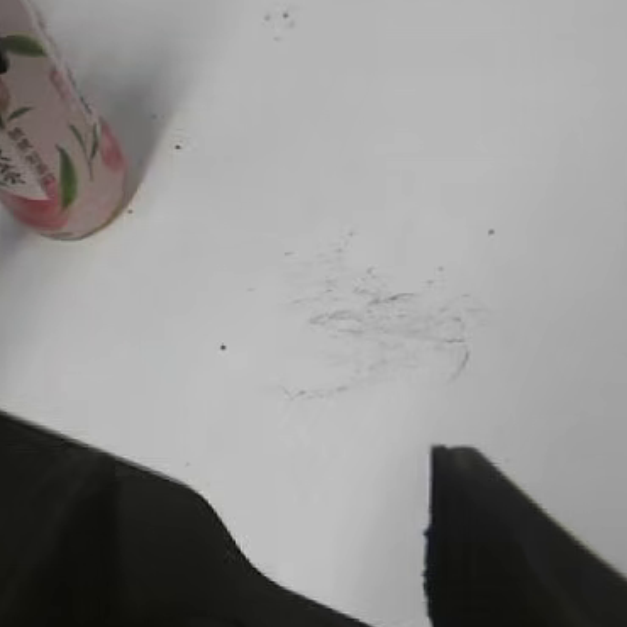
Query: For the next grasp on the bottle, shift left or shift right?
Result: Left.
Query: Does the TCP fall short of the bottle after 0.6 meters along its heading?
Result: No.
